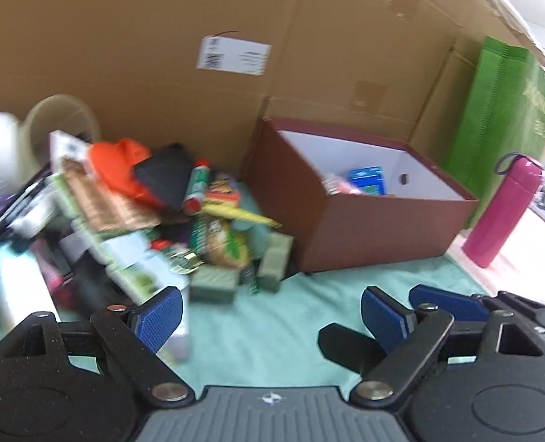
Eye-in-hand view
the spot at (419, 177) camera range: 54.5 centimeters
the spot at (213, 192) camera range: 38.1 centimeters
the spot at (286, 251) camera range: 34.8 centimeters
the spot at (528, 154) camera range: 56.1 centimeters
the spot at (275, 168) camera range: 40.8 centimeters
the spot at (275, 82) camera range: 40.9 centimeters
